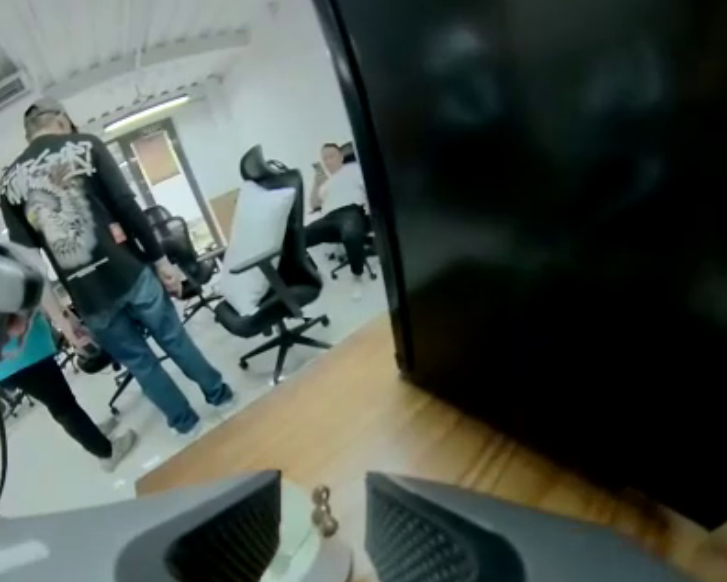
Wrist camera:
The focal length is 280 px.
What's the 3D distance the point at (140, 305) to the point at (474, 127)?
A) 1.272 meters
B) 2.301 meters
A
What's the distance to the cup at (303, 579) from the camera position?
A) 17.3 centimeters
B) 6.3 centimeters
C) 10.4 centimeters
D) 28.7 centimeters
C
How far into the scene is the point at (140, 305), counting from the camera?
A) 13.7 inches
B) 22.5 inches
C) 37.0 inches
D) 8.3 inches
C
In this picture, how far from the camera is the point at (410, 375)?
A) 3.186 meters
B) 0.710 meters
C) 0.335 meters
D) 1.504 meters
C
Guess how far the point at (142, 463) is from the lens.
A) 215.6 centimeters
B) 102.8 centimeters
B
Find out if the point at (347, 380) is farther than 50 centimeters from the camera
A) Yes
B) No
B
